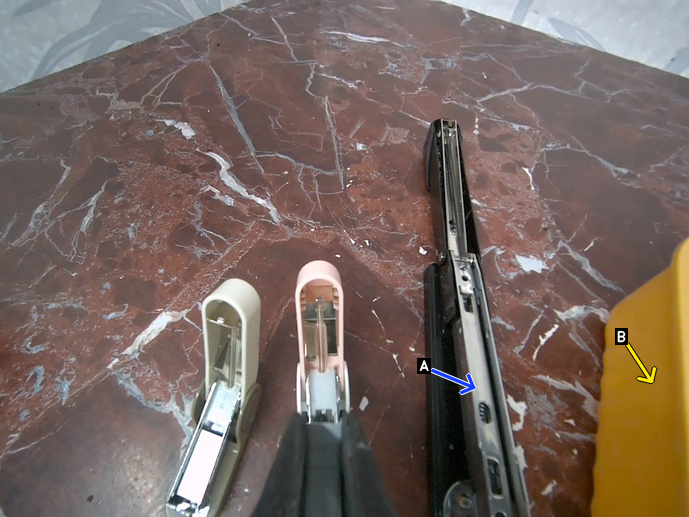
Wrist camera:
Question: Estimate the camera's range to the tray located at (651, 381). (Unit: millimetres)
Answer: 141 mm

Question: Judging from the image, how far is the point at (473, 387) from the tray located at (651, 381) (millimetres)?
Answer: 74 mm

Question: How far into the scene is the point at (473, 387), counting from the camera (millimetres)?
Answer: 148 mm

